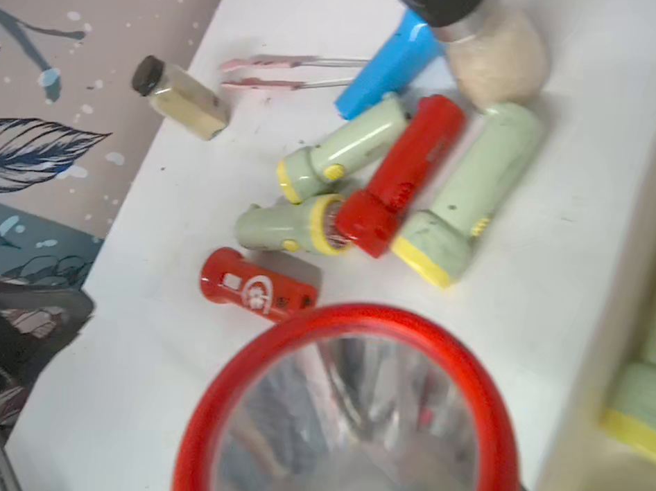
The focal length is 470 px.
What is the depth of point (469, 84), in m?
0.32
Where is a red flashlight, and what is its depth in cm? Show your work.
Location: (372, 212)
Opposite edges: (354, 242), (447, 97)
Apparent size = sqrt((447 - 354)^2 + (242 - 97)^2) = 172 px
Actual size ≈ 11.9 cm
Distance from the camera = focal length * actual size / apparent size = 470 * 11.9 / 172 = 32.5 cm
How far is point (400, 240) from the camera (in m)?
0.30
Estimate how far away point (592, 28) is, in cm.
32.9
